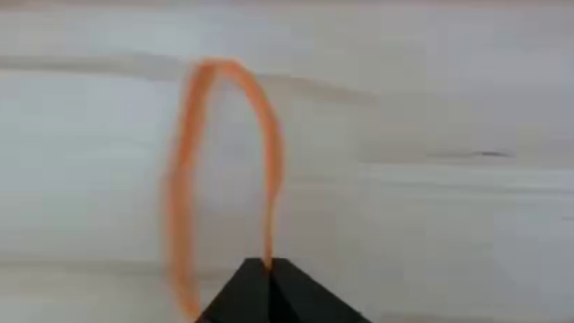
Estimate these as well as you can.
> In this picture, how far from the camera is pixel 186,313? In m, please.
0.136 meters
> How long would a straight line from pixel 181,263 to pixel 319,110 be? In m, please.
0.061 meters
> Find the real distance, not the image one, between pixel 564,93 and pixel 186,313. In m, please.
0.122 meters
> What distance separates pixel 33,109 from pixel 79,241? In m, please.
0.044 meters
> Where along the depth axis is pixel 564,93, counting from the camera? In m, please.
0.132 meters
